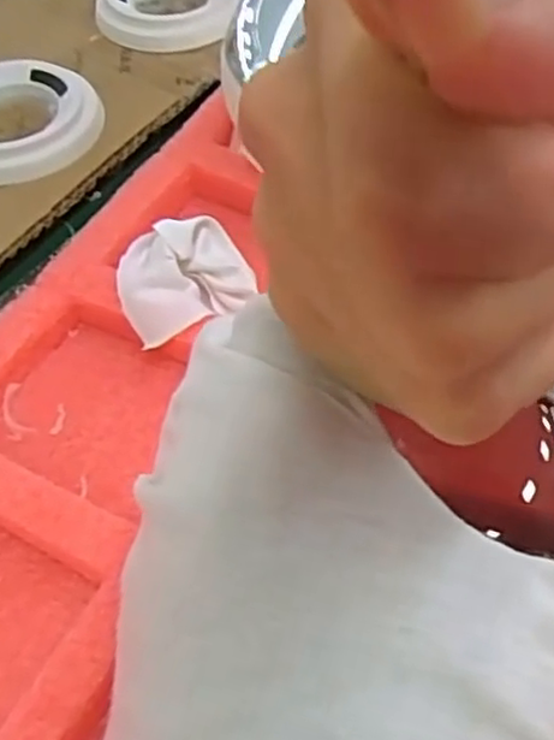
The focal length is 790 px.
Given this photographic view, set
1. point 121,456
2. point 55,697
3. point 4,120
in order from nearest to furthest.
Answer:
1. point 55,697
2. point 121,456
3. point 4,120

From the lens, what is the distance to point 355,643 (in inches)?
4.76

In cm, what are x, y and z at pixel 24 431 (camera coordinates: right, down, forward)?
(-7.3, 1.8, 23.1)

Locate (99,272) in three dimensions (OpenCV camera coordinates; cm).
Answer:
(-5.7, -3.1, 25.4)

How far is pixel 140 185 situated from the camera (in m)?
0.275

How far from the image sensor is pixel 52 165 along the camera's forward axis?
0.316 m

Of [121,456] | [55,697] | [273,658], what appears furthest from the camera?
[121,456]

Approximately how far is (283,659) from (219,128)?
0.220 metres

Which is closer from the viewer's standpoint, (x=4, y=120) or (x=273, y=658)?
(x=273, y=658)

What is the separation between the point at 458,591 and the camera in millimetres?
130

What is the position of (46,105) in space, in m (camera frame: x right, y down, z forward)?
(-0.099, -0.113, 0.339)

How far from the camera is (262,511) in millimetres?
128

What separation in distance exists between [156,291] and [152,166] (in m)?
0.061

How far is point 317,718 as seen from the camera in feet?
0.383

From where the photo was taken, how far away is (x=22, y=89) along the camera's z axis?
340 mm

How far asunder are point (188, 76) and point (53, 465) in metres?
0.202

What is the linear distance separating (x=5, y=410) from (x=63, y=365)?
0.074 ft

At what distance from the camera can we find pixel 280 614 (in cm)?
12.1

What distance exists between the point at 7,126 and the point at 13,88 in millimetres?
18

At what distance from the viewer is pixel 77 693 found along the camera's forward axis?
178 millimetres

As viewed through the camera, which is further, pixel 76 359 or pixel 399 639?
pixel 76 359

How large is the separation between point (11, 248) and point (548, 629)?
23.7cm

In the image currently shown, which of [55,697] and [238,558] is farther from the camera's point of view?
[55,697]
